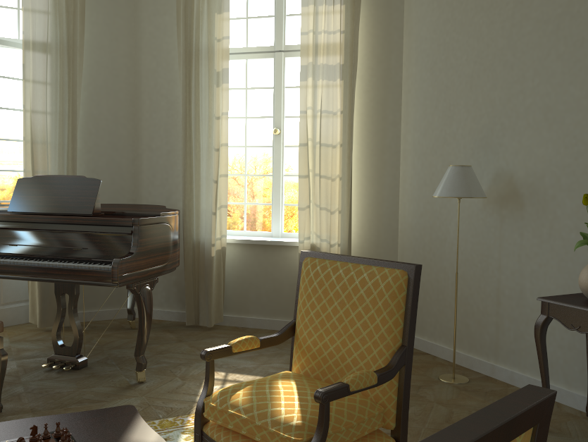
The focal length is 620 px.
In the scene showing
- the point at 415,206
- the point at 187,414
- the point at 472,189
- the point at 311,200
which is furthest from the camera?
the point at 311,200

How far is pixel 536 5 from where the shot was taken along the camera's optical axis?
4.24 m

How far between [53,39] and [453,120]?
3.69 m

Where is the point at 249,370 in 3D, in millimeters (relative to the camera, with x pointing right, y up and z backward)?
(-333, -1121, -4693)

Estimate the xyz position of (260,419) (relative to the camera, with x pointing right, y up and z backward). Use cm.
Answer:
(-12, -73, -231)

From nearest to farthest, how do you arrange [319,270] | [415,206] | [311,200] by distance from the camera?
[319,270]
[415,206]
[311,200]

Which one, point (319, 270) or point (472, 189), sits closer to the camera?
point (319, 270)

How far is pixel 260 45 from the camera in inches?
245

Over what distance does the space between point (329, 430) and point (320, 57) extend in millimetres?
3992

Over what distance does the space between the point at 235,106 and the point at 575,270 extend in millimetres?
3662

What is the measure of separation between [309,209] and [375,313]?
10.4 ft

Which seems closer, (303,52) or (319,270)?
(319,270)

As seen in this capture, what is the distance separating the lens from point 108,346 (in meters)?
5.30

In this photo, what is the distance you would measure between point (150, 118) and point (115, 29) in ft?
3.05

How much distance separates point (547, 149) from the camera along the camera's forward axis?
417cm

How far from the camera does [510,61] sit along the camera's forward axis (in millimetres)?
4437

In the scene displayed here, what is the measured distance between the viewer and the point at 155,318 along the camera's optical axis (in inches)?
250

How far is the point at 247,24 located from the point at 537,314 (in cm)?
390

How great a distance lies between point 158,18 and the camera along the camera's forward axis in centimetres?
619

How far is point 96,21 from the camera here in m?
6.09

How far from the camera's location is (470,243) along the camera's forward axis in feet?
15.8

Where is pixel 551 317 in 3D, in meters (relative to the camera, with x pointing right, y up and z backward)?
(1.45, -0.55, -3.53)
